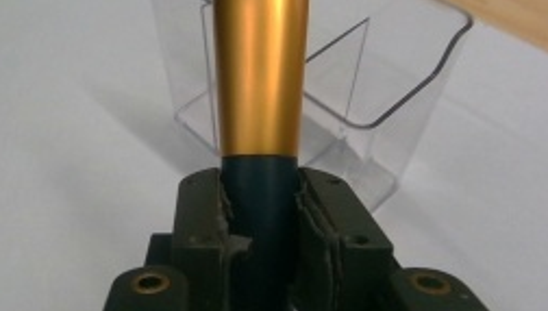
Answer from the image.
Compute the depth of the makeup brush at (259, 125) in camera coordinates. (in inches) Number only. 3.5
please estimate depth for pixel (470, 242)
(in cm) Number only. 24.1
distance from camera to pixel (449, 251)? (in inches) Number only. 9.4
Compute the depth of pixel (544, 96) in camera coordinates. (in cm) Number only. 30.6
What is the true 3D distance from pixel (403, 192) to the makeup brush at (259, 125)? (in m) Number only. 0.184
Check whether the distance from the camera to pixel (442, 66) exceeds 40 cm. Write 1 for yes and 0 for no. 0
